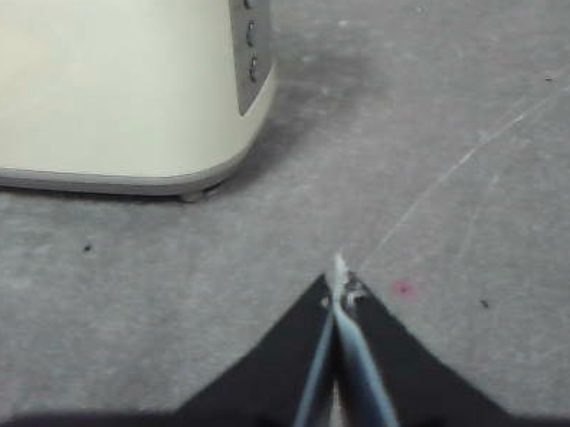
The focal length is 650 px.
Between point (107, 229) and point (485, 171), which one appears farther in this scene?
point (485, 171)

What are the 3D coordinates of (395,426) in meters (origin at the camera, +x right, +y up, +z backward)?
(0.013, -0.026, -0.080)

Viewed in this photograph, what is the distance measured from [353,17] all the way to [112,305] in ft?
1.25

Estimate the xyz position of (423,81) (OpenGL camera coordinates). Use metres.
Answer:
(0.104, 0.100, -0.476)

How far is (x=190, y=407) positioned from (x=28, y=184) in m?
0.31

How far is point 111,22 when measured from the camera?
29.6cm

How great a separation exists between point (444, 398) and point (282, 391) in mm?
21

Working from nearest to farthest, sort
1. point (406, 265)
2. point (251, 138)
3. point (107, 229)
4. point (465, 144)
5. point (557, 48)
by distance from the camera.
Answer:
point (406, 265) < point (107, 229) < point (251, 138) < point (465, 144) < point (557, 48)

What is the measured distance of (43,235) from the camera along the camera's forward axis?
0.35m

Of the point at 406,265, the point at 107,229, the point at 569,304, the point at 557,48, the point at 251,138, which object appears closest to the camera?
the point at 569,304

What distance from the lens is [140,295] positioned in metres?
0.31

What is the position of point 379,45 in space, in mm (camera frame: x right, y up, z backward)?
(79, 142, -533)

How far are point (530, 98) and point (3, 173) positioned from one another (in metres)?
0.34

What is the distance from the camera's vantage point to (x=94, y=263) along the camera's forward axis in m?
0.33

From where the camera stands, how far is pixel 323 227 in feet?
1.13

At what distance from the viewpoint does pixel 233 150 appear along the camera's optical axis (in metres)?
0.36

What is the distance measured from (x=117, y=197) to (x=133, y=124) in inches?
2.31

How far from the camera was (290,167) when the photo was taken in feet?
1.28

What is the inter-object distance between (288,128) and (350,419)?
330mm

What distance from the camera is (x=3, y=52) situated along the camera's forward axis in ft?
1.03

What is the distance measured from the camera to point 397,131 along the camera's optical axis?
0.42 m

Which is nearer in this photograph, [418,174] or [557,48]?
[418,174]
